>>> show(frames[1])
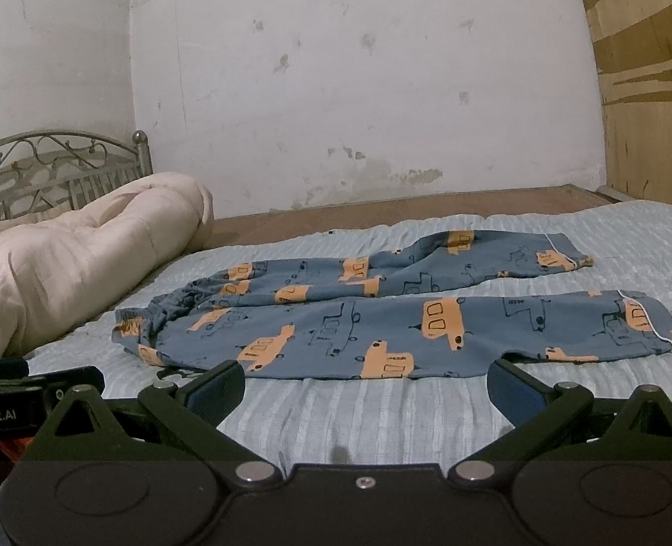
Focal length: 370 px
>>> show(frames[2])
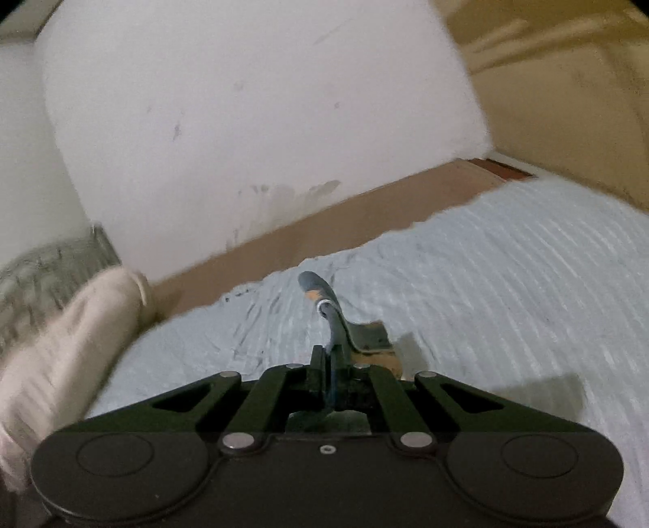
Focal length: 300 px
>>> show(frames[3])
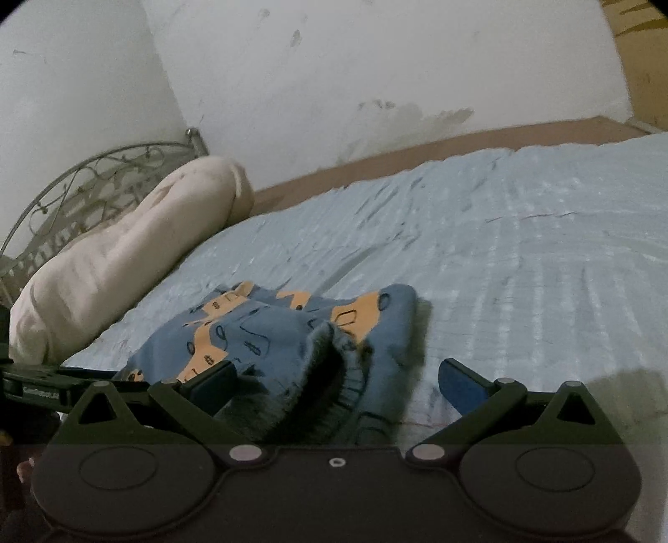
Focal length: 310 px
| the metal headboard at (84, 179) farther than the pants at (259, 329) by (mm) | 923 |
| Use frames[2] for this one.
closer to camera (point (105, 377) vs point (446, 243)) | point (446, 243) |
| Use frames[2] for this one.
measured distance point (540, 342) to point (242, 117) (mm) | 1389 |
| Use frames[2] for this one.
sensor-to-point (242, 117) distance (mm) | 1207 |
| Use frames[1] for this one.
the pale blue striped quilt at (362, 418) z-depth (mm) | 217 |
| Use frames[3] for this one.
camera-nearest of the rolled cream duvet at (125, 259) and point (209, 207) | rolled cream duvet at (125, 259) |
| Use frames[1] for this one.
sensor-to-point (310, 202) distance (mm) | 1686 |
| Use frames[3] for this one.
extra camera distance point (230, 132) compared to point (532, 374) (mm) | 1449 |
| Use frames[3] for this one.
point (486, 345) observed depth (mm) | 151 |
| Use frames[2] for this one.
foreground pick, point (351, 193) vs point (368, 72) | point (368, 72) |
